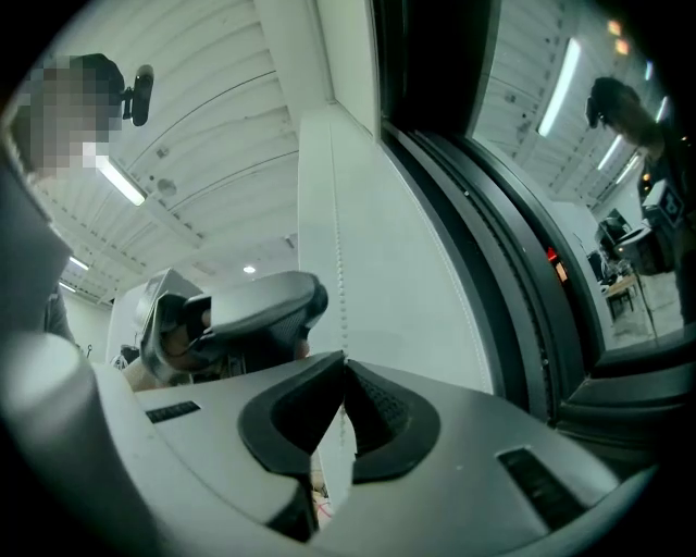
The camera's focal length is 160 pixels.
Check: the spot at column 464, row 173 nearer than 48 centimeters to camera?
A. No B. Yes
B
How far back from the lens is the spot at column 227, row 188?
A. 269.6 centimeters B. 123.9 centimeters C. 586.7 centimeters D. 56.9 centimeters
B
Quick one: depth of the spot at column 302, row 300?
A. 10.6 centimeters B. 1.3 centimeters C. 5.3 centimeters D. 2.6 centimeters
A
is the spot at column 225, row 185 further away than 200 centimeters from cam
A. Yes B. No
B
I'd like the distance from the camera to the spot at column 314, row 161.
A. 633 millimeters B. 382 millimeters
B
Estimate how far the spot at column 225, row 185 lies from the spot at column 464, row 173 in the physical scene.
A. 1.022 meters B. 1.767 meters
B
